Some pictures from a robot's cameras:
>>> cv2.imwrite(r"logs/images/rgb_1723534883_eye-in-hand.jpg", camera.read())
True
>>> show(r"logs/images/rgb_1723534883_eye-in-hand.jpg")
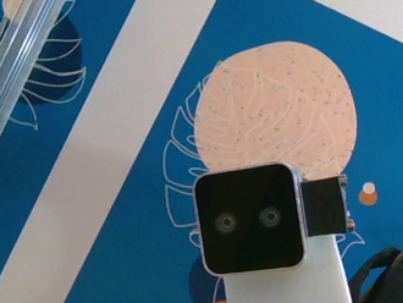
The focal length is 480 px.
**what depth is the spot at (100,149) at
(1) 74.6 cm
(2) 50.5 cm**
(1)

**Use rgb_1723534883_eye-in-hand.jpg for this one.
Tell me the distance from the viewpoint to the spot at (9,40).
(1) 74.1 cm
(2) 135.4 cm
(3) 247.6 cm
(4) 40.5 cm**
(1)

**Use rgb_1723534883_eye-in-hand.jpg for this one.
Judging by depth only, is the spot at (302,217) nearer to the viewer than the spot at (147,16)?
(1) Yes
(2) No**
(1)

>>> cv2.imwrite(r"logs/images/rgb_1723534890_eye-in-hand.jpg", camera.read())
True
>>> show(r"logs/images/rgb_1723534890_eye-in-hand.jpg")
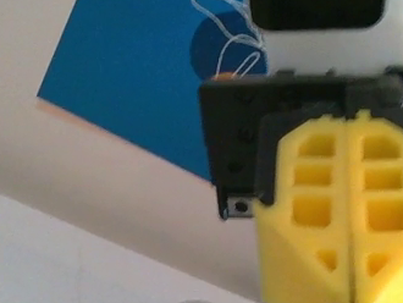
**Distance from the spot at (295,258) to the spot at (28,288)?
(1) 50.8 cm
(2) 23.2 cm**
(1)

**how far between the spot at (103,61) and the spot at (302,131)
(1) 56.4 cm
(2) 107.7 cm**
(1)

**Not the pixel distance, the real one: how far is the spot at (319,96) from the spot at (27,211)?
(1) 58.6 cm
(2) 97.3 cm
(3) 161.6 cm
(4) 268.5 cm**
(1)

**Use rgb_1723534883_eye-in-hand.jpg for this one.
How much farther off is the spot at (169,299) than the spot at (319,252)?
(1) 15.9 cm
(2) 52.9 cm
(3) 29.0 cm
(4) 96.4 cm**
(2)

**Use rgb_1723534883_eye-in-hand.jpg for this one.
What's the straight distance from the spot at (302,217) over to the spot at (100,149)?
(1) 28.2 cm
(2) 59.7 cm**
(2)

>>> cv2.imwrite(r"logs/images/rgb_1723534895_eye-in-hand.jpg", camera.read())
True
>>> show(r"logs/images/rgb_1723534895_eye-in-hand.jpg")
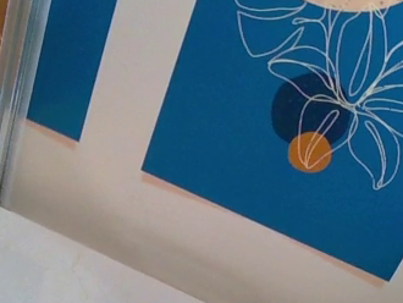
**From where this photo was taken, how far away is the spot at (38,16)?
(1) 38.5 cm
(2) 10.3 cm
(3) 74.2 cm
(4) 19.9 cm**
(3)

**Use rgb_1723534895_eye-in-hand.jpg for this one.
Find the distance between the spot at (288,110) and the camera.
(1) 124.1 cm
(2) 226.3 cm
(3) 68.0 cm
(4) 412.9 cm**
(3)

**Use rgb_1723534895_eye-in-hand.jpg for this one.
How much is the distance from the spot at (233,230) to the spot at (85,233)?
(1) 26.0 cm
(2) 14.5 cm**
(1)

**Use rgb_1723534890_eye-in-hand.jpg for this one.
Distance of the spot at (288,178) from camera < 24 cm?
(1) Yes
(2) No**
(1)

